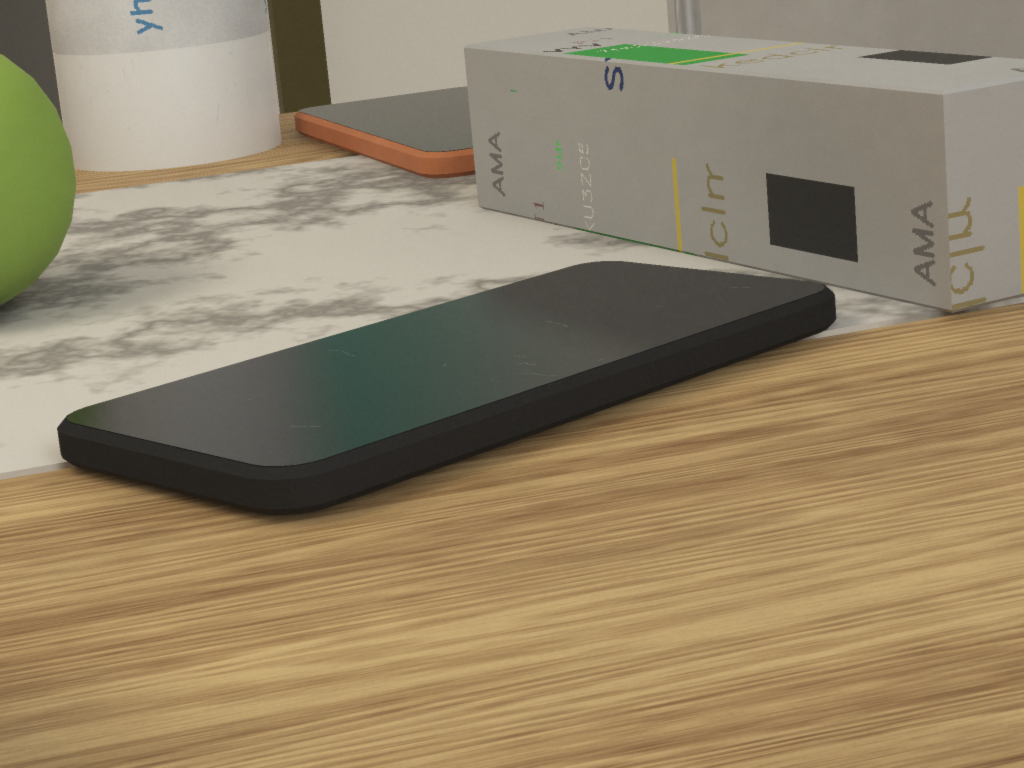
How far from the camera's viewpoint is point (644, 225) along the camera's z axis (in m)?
0.560

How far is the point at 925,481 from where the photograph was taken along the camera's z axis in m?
0.361

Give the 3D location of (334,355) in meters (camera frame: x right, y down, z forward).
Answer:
(-0.035, -0.006, 0.441)

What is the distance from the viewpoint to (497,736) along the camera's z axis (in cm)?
27.8

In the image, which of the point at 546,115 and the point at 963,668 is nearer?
the point at 963,668

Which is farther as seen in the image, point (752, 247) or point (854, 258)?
point (752, 247)

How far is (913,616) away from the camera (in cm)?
30.4

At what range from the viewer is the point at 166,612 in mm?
333

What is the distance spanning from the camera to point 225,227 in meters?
0.641

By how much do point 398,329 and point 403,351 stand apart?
0.065ft

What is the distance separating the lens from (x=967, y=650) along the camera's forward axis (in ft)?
0.955

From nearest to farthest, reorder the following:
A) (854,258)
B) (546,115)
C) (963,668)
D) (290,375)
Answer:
(963,668)
(290,375)
(854,258)
(546,115)

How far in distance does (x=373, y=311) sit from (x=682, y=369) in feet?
0.360

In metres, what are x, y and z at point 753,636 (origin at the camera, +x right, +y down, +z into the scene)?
(0.032, 0.034, 0.303)

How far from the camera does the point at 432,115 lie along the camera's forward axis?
2.537 ft

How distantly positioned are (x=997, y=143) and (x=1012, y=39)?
476.9cm

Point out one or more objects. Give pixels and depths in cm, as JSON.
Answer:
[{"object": "box", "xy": [764, 155], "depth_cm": 51.0}]

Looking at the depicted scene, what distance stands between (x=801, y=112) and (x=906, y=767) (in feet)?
0.846
